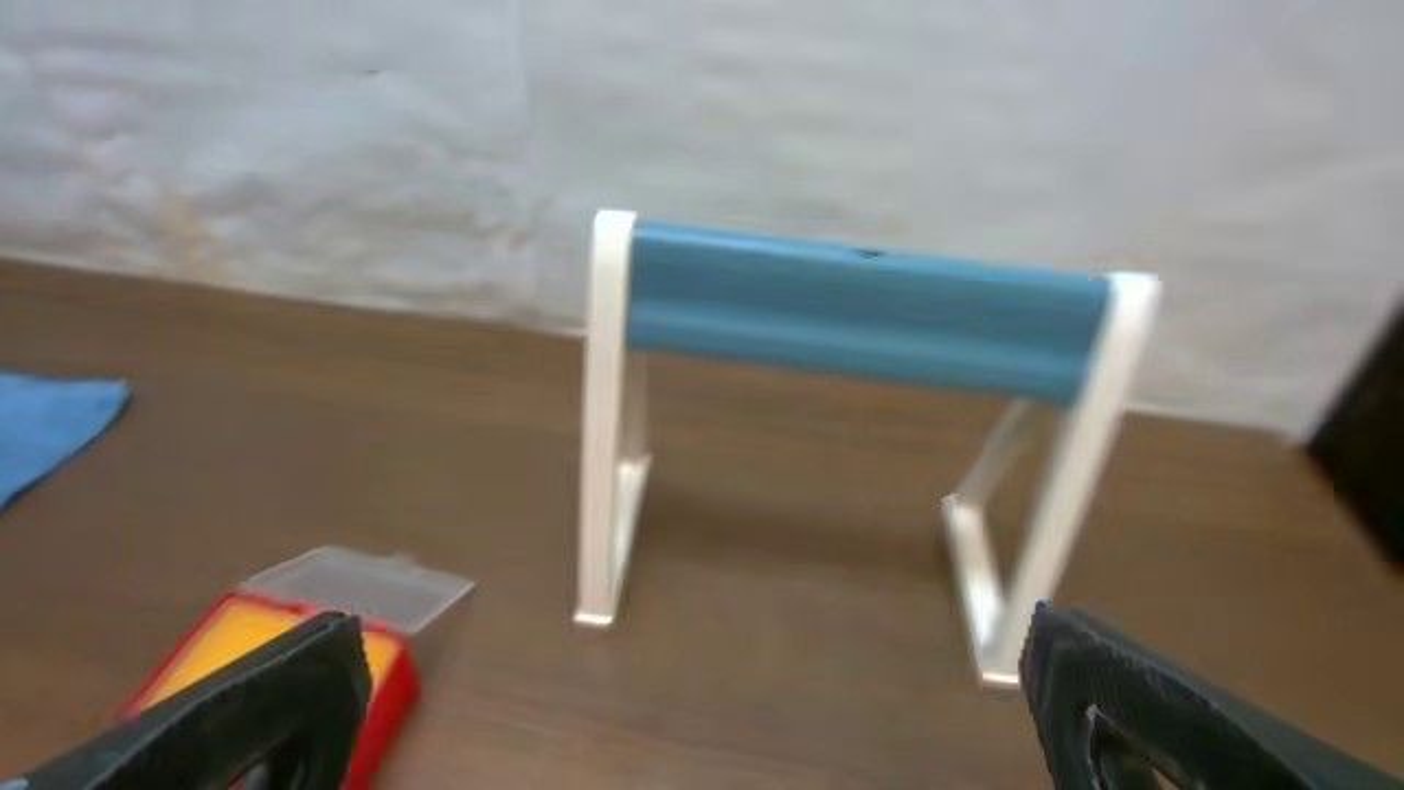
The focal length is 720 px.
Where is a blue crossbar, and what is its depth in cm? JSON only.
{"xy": [869, 314], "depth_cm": 39.9}
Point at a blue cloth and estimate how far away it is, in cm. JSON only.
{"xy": [55, 413], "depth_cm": 62.7}
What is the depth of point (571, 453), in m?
0.640
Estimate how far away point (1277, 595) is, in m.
0.570
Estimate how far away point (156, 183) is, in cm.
73.0
